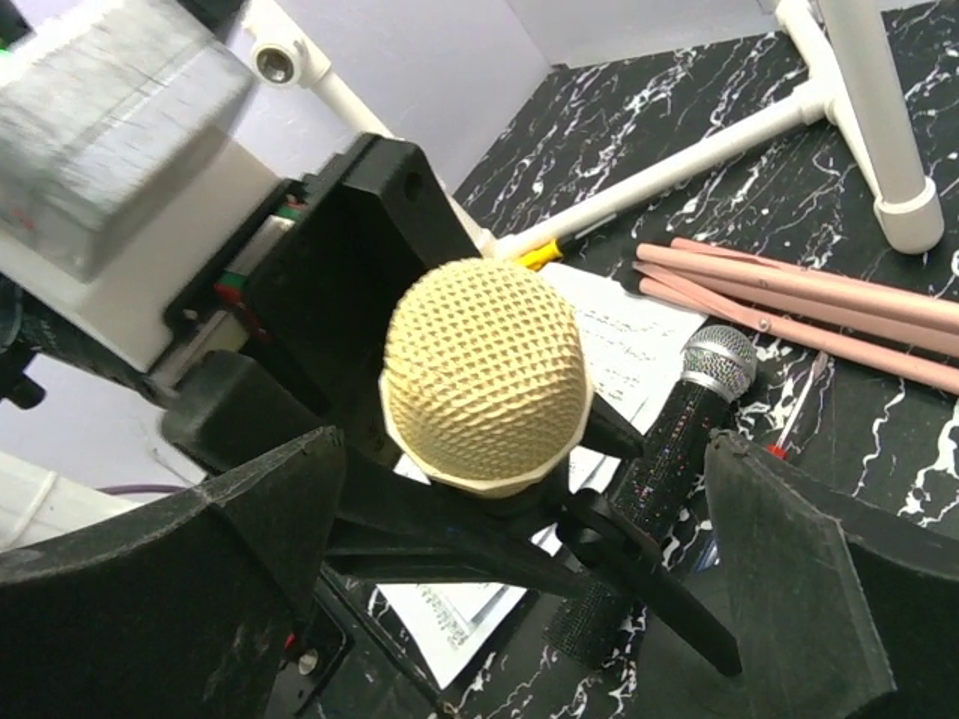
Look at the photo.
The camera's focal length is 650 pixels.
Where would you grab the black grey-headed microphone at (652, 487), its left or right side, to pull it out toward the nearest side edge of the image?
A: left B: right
B
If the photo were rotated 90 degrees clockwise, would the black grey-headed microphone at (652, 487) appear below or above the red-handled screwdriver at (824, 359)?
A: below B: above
B
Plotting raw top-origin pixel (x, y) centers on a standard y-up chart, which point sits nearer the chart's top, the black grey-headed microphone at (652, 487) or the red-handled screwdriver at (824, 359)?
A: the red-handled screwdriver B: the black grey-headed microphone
B
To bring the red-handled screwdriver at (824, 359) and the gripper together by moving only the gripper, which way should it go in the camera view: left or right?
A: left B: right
B
